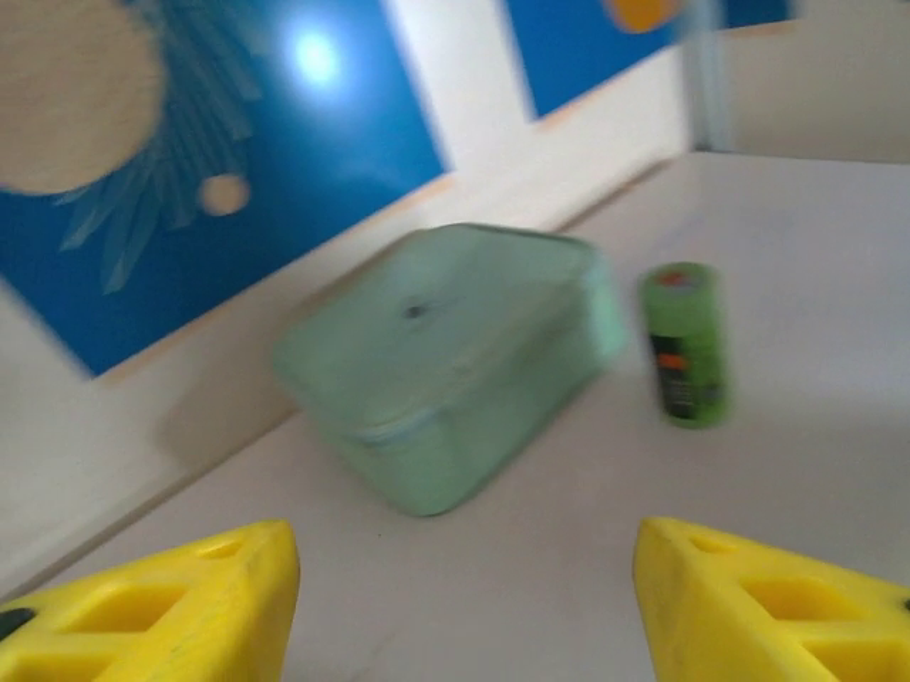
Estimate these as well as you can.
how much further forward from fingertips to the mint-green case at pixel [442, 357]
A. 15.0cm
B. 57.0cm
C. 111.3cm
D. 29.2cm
D. 29.2cm
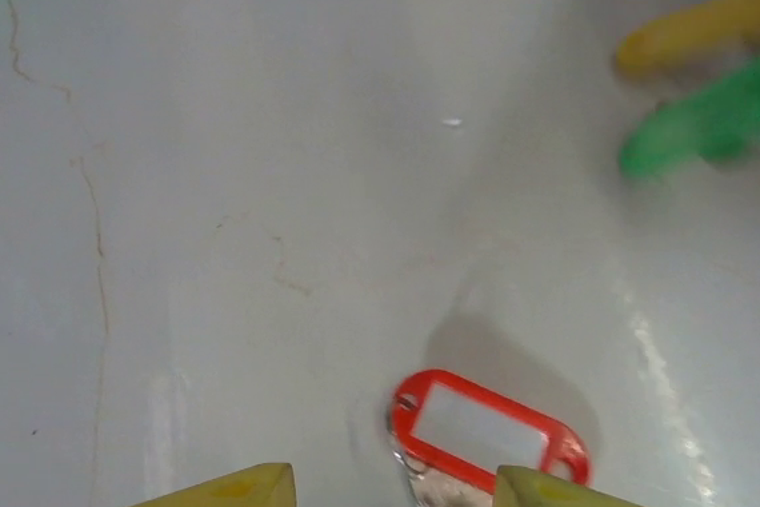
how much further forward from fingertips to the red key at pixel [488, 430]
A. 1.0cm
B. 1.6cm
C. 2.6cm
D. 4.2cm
C. 2.6cm
